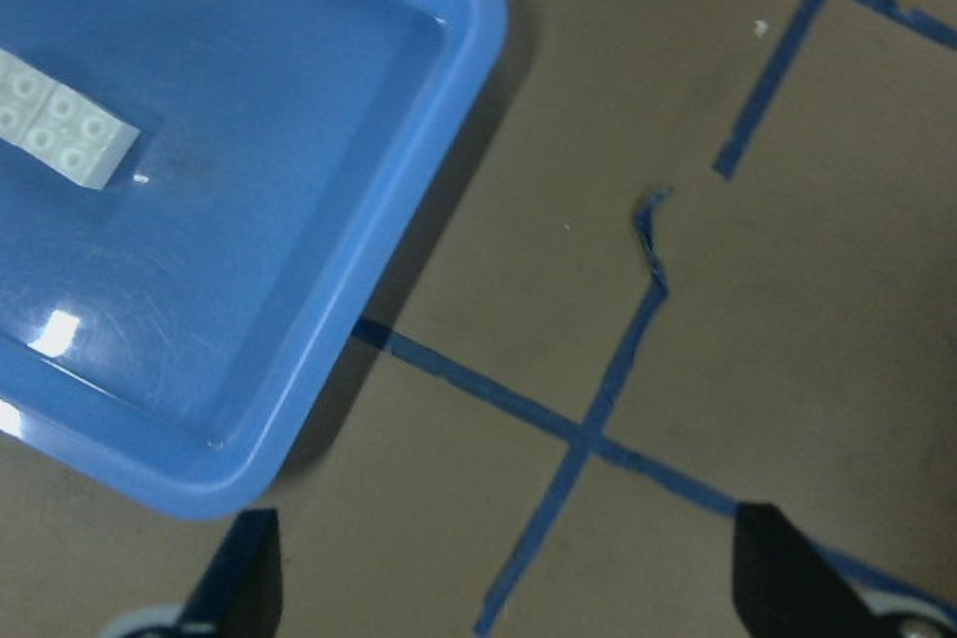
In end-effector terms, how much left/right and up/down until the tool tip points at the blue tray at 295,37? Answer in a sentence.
Translate 8.1 centimeters to the left and 13.9 centimeters up.
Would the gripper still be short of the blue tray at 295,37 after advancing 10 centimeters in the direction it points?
Yes
